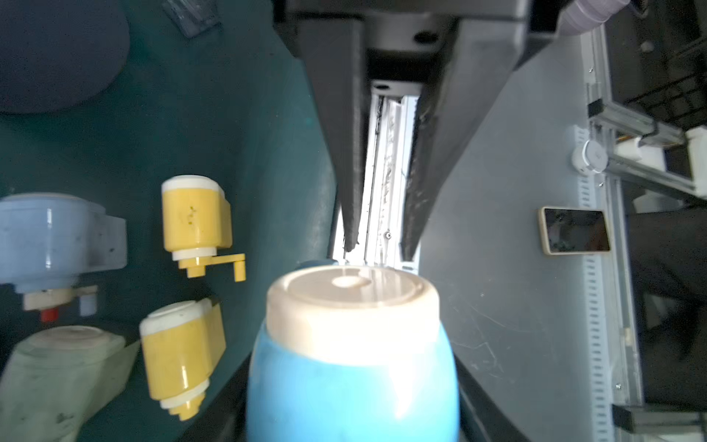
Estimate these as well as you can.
Pixel (569, 309) appears at a camera distance of 41.9 centimetres.
Pixel (631, 124) appears at a camera distance of 52.4 centimetres.
Pixel (470, 268) appears at a camera distance of 37.9 centimetres.
Pixel (69, 94) appears at a camera distance of 26.7 centimetres.
